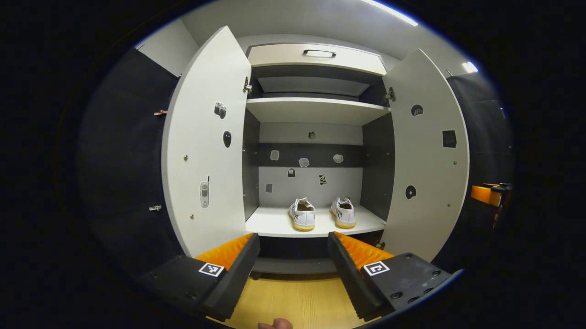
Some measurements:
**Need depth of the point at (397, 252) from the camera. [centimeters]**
26.9 centimeters

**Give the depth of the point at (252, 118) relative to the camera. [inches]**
21.0 inches

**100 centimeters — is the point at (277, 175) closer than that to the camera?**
yes

